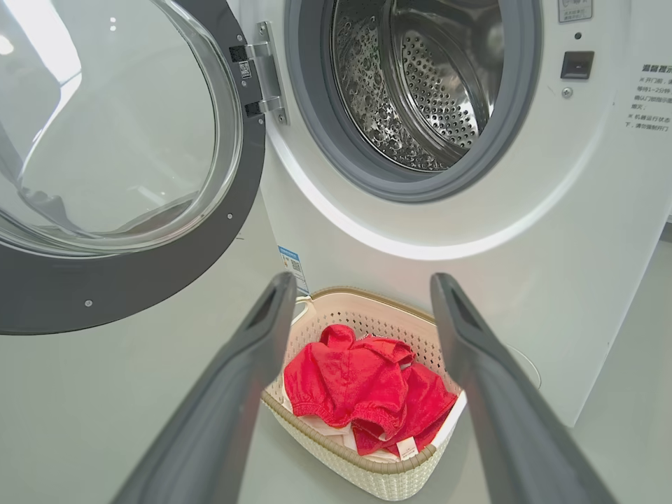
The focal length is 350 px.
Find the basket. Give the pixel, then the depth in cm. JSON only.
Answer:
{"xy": [357, 468], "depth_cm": 36.7}

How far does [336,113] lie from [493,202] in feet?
0.849

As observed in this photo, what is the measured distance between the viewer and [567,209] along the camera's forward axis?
0.307 m

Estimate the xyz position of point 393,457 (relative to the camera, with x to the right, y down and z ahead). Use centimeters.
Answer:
(7.5, 27.0, 45.0)

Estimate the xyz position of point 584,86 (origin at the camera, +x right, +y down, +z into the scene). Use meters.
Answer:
(0.199, -0.133, 0.265)

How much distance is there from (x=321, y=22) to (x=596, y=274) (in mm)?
425

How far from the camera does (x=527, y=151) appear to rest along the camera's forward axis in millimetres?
322

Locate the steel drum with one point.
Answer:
(428, 90)

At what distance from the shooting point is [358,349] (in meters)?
0.468

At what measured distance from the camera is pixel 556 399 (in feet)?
1.420

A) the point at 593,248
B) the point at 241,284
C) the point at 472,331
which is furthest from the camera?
the point at 241,284

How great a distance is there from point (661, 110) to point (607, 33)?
69mm

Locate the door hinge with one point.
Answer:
(262, 77)

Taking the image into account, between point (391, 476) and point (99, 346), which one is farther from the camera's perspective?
point (99, 346)

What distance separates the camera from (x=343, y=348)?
0.507 metres

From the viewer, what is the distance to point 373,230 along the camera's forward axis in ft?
1.734

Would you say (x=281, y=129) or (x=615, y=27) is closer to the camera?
(x=615, y=27)

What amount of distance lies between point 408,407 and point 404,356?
0.221ft

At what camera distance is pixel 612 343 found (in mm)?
346

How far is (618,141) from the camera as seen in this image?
255 mm
